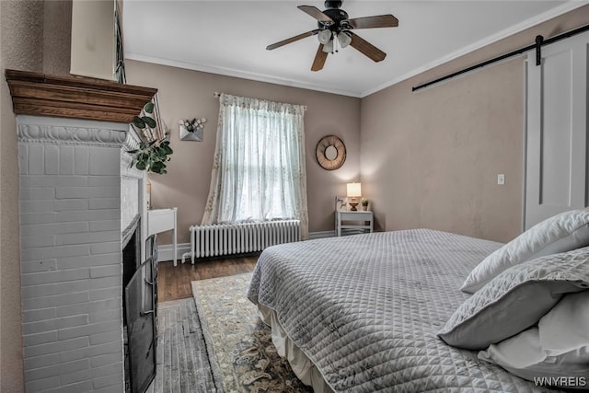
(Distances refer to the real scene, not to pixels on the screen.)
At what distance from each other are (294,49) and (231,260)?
112 inches

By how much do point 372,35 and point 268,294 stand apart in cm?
281

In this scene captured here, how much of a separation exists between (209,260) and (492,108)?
12.8ft

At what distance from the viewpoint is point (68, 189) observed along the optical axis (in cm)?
98

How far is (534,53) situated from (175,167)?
413cm

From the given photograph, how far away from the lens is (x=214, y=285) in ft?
9.63

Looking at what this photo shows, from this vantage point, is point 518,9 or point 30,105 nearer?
point 30,105

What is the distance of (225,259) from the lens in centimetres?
402

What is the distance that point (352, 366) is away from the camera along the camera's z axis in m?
1.01

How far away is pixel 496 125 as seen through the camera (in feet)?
10.0

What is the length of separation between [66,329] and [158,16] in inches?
110

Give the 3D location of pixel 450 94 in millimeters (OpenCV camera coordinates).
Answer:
(1948, -1276, 3521)

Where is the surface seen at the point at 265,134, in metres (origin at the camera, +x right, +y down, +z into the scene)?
(-0.43, -0.92, 4.21)

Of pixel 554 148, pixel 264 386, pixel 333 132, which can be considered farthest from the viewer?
pixel 333 132

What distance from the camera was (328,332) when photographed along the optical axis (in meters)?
1.16

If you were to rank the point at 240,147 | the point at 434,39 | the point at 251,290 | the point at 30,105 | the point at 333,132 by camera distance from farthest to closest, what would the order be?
the point at 333,132
the point at 240,147
the point at 434,39
the point at 251,290
the point at 30,105

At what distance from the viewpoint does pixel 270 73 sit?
160 inches

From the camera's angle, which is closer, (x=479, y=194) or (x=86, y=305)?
(x=86, y=305)

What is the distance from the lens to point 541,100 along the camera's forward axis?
264cm

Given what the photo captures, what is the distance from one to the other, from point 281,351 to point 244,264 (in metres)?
2.19

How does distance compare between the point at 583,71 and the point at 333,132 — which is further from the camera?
the point at 333,132

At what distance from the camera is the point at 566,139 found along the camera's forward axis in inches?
97.7

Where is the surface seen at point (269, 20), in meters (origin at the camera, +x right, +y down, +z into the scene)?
(-0.24, -1.69, 2.71)
